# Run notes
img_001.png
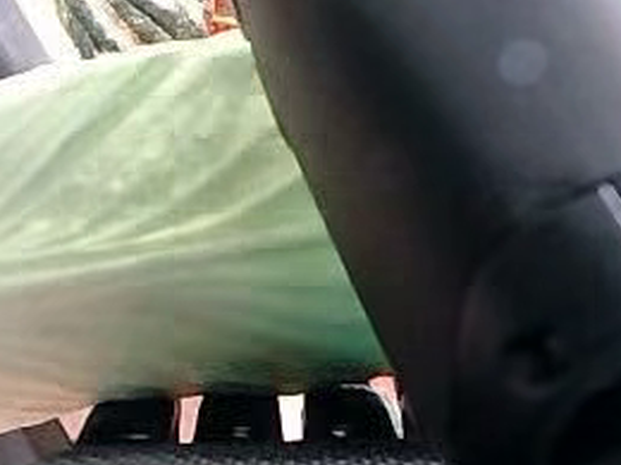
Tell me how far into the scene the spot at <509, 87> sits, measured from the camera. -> 6.1 cm.
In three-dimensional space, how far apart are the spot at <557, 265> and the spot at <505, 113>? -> 1.4 cm.
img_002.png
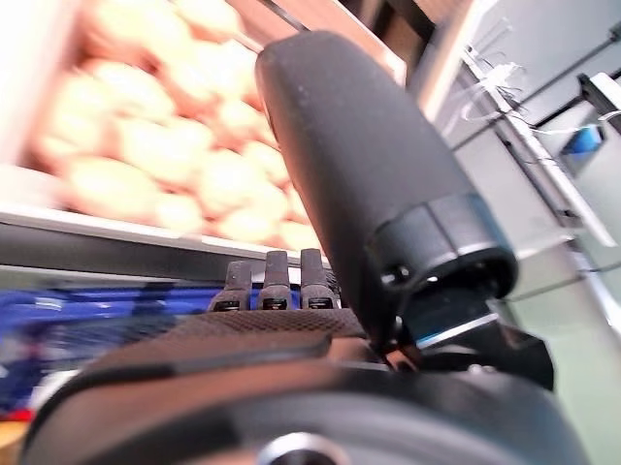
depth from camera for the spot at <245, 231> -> 24.4 cm.
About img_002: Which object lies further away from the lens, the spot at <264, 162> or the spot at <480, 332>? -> The spot at <264, 162>.
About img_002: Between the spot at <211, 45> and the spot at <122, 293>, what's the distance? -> 21.0 cm.
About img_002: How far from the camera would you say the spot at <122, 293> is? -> 23.2 cm.
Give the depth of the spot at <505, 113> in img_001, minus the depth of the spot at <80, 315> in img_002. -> -15.8 cm.
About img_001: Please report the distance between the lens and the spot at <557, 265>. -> 5.6 cm.
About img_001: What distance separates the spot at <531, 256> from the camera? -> 5.7 cm.
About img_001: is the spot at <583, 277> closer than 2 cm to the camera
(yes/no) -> No.
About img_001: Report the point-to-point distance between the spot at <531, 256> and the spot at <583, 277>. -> 0.4 cm.
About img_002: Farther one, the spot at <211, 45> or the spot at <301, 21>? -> The spot at <301, 21>.
